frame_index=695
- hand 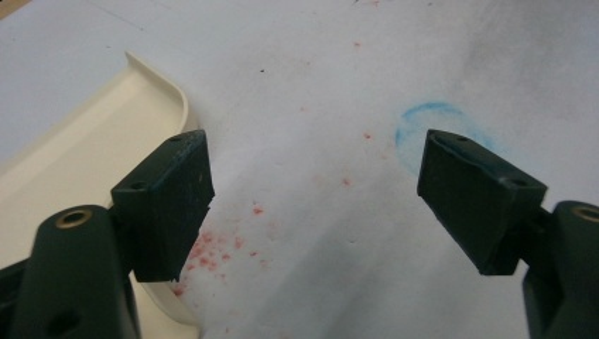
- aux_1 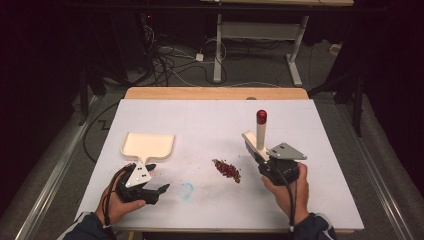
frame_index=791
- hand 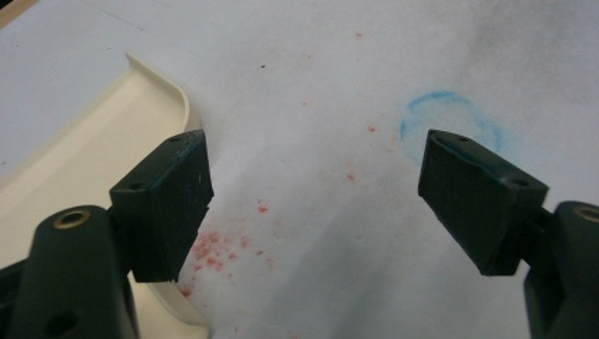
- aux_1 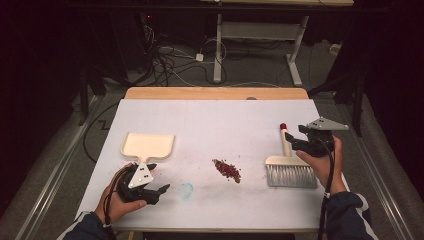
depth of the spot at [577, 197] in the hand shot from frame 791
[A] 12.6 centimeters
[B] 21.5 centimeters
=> [A] 12.6 centimeters
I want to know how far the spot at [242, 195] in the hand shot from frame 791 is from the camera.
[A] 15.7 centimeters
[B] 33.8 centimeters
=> [A] 15.7 centimeters
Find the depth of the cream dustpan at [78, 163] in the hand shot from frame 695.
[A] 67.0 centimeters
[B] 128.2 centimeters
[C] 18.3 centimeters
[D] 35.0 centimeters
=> [C] 18.3 centimeters
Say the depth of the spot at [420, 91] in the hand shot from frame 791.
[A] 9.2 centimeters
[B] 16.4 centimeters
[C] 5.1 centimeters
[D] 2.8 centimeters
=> [B] 16.4 centimeters
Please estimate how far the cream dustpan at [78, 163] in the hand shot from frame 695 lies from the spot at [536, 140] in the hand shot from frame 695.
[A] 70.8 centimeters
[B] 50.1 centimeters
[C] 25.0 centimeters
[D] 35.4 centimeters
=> [C] 25.0 centimeters
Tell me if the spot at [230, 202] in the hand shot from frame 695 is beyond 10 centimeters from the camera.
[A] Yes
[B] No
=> [A] Yes
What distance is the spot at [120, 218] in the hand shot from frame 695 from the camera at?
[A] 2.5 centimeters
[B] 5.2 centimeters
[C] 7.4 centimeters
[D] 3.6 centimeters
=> [C] 7.4 centimeters
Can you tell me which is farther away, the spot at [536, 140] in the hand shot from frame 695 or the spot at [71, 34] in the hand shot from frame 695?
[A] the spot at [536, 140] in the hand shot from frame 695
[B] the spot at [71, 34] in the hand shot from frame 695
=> [B] the spot at [71, 34] in the hand shot from frame 695
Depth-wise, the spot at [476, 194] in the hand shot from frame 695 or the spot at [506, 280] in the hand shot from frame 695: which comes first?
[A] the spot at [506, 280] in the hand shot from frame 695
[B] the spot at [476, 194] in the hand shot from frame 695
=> [B] the spot at [476, 194] in the hand shot from frame 695
